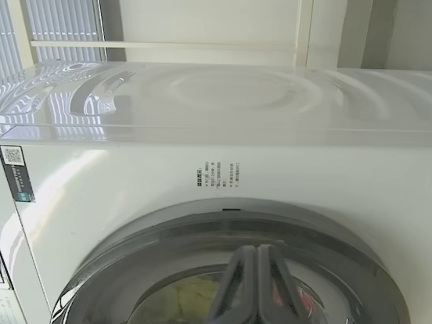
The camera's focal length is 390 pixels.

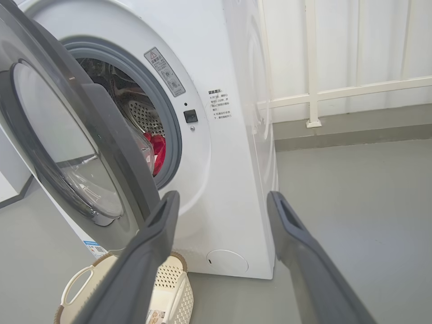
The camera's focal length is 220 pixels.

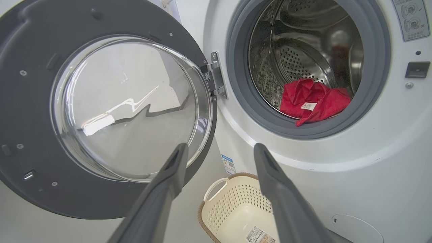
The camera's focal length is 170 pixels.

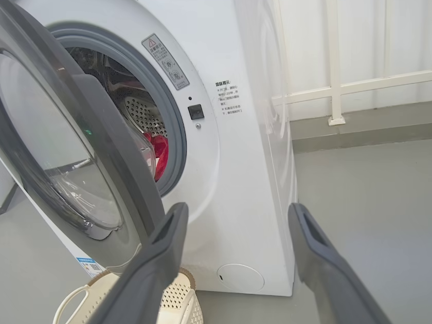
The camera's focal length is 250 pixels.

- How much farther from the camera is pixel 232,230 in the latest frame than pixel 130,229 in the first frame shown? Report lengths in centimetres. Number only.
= 6.3
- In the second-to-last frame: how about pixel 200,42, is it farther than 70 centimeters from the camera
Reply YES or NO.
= NO
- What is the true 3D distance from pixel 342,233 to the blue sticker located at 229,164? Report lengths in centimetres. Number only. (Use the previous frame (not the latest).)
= 38.3
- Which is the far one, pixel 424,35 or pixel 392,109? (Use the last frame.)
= pixel 392,109
